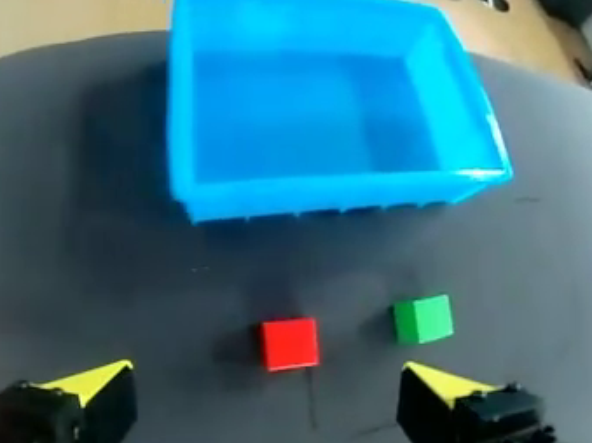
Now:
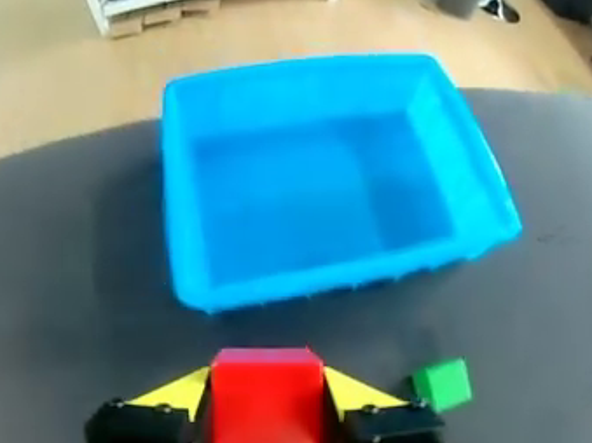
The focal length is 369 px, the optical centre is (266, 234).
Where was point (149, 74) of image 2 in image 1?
[129, 6]
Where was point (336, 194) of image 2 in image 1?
[331, 121]
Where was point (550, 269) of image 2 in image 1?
[527, 229]
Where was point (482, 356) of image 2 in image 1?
[462, 296]
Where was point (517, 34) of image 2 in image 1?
[504, 22]
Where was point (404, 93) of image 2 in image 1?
[408, 39]
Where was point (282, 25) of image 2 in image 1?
out of view
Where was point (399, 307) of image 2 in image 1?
[386, 238]
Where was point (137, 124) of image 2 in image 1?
[131, 35]
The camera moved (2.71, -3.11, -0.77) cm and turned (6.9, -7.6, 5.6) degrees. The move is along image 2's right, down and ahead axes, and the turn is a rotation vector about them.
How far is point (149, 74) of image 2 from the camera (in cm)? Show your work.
Match in image 1: (129, 6)
Lens distortion: too large to triangulate
Depth by eye ~ 135.3 cm
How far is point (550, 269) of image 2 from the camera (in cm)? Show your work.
Match in image 1: (527, 229)
Lens distortion: too large to triangulate
Depth by eye ~ 26.7 cm
